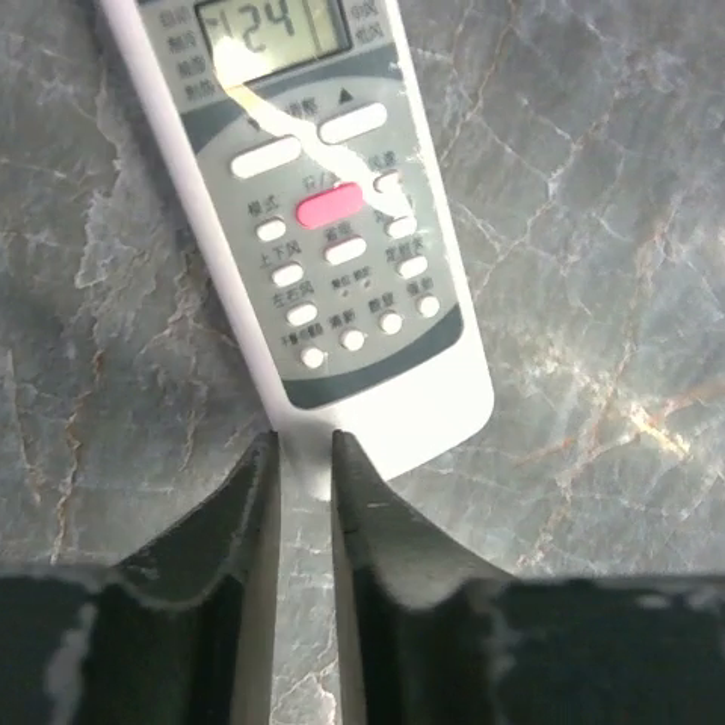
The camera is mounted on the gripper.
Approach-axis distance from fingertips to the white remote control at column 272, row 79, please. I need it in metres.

roughly 0.041 metres

